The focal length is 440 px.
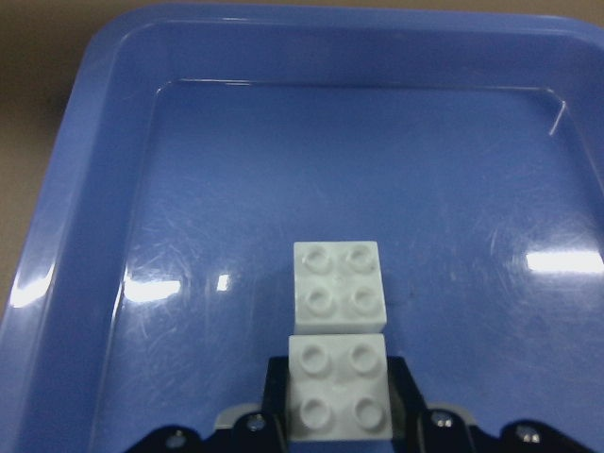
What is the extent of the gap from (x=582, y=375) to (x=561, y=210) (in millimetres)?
74

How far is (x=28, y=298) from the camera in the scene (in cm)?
13.8

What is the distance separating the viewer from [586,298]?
179 millimetres

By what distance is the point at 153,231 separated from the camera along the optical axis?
0.185 metres

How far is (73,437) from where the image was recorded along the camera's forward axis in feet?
0.462

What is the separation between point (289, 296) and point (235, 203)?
0.050 m

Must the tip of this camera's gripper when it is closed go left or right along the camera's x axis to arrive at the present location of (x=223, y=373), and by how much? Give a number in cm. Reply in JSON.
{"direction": "left", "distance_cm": 4.1}

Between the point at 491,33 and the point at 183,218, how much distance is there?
0.573 feet

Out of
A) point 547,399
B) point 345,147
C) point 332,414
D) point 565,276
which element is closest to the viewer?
point 332,414

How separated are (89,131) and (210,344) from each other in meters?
0.097

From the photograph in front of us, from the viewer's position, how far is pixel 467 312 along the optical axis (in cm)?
17.3

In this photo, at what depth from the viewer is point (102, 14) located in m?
0.255

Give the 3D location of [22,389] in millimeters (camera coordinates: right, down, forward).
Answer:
(-83, 48, 126)

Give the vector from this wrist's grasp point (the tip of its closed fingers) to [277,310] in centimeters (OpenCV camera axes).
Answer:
(-2.2, -2.6, 1.1)

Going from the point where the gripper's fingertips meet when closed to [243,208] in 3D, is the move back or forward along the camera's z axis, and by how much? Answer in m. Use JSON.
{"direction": "forward", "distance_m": 0.033}

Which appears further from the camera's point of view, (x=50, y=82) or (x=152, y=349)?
(x=50, y=82)

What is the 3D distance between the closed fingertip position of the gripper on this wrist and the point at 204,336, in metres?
0.053

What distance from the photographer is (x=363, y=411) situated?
0.134 metres

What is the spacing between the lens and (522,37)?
0.718 feet

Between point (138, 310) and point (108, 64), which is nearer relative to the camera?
point (138, 310)

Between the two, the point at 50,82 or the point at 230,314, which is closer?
the point at 230,314

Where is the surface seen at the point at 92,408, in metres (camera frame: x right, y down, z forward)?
(-0.074, 0.063, 0.149)

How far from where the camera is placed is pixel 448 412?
113mm

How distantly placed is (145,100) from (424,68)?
14.3 centimetres

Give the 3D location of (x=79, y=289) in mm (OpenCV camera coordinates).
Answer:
(-80, 23, 153)

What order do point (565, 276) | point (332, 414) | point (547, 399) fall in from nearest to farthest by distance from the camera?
point (332, 414), point (547, 399), point (565, 276)

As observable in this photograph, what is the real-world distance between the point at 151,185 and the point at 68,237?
5.1 cm
